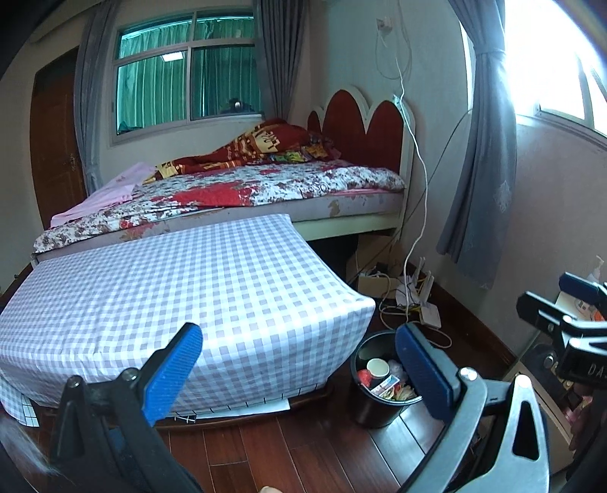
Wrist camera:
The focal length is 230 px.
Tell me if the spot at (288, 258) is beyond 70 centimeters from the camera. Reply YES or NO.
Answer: NO
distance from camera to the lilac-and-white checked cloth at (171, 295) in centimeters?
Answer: 44.2 centimeters
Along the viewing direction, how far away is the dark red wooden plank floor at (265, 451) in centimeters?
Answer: 48.8 centimeters
